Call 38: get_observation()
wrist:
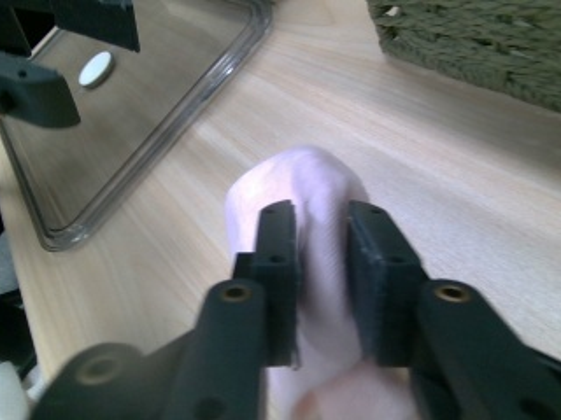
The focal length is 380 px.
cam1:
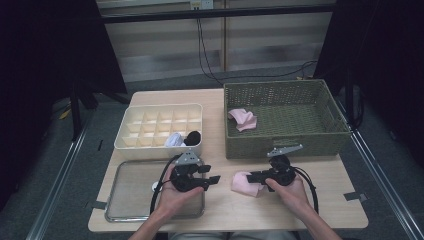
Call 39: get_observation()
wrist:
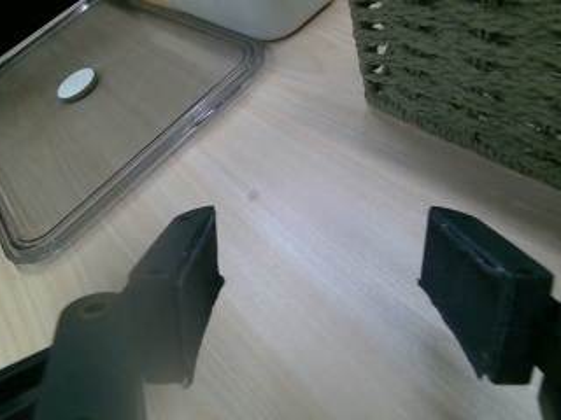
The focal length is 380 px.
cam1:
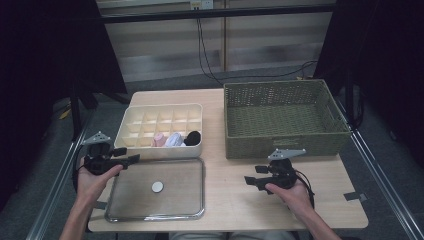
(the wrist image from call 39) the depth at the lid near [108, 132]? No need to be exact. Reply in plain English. 0.27 metres from the camera.
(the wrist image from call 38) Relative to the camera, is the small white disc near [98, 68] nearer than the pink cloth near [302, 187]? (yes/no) No.
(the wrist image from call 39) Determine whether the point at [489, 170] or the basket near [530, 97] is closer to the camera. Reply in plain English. That's the basket near [530, 97].
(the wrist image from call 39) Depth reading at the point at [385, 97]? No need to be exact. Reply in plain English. I'd estimate 0.19 metres.
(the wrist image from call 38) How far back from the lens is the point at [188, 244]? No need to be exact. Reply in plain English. Its depth is about 0.18 metres.
